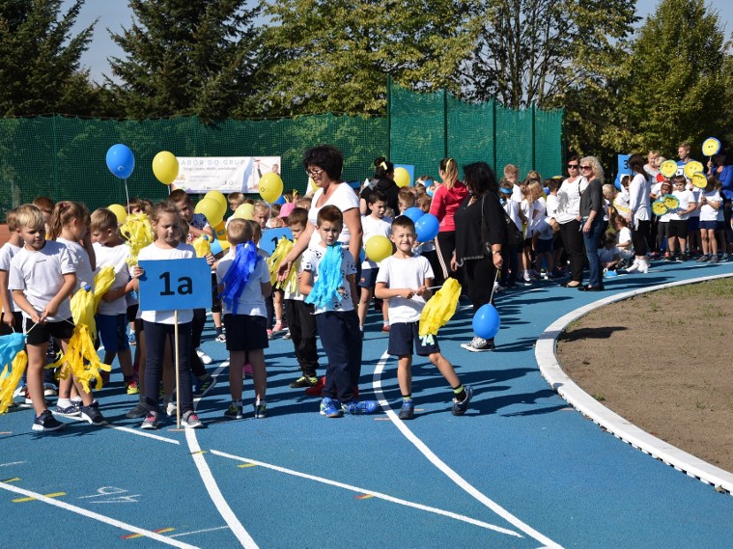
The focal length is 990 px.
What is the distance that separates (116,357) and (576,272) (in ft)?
27.6

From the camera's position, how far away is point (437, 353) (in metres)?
8.27

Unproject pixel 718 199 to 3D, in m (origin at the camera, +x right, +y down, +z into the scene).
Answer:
(7.26, -1.56, 20.40)

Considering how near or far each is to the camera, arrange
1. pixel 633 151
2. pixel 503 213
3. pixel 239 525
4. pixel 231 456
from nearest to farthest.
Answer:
1. pixel 239 525
2. pixel 231 456
3. pixel 503 213
4. pixel 633 151

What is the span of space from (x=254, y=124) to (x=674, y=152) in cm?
2993

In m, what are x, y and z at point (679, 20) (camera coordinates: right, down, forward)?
(15.90, -12.91, 50.21)

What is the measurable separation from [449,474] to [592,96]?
47971 mm

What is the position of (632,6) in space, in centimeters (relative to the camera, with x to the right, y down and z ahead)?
(1396, -1411, 5193)

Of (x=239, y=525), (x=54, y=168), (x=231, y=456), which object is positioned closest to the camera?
(x=239, y=525)

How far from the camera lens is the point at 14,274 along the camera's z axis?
310 inches

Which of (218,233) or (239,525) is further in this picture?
(218,233)

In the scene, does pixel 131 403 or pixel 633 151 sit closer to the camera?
pixel 131 403

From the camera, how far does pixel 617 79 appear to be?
52.0 meters

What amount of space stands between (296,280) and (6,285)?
2746 mm

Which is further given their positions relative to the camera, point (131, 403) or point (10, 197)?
point (10, 197)

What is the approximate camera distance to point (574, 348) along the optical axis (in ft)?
37.6

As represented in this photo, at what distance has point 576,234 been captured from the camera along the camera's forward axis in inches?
634

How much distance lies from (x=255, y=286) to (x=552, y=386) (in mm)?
3088

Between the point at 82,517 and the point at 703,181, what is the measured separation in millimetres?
17281

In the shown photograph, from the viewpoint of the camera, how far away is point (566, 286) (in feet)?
57.1

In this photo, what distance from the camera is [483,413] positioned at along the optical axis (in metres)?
8.57

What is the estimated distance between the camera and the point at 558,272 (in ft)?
63.8

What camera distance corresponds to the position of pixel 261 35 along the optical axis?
4227 centimetres
